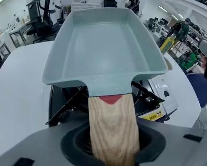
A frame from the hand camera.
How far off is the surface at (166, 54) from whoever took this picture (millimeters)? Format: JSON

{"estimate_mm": 454}

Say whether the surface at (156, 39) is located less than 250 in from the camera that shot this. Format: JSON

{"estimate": true}

